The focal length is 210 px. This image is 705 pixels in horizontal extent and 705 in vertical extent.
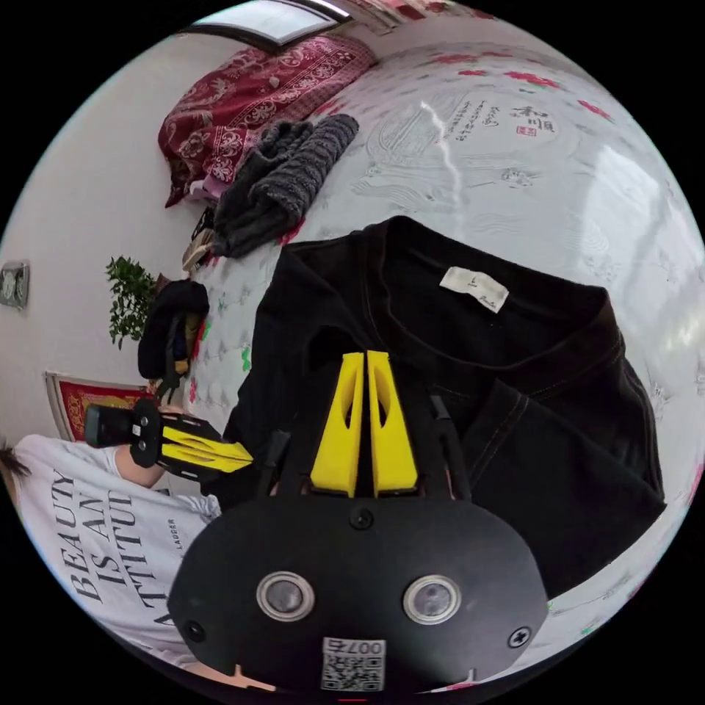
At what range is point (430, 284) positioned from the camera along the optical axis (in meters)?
0.161

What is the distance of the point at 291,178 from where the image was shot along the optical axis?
247mm

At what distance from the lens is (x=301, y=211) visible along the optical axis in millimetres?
291

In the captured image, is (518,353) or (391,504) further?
(518,353)

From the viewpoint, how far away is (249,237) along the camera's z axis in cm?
37.0

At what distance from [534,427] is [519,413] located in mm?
16

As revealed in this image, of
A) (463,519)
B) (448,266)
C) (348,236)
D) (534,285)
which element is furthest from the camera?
(348,236)

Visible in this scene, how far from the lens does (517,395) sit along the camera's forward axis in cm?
11.2

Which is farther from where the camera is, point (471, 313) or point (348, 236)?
point (348, 236)

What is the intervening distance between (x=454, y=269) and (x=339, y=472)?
16.5 cm

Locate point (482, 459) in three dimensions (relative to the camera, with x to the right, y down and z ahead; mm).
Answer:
(93, 71, 124)

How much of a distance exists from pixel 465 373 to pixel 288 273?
211mm

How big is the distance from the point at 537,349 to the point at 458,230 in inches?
5.07

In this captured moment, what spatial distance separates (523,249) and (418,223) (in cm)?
9.6

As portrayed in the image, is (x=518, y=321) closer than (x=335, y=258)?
Yes

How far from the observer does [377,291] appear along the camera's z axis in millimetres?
186

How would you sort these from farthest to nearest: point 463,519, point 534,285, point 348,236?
point 348,236 > point 534,285 > point 463,519

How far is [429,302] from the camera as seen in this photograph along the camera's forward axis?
0.529ft

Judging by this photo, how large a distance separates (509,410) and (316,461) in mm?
128

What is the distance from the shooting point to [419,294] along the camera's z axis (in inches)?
6.56

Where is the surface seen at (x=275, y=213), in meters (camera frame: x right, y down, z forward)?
(-0.137, -0.259, 0.297)

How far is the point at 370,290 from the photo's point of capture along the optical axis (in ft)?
0.626

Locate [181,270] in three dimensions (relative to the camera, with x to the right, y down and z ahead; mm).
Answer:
(-1088, -571, 970)
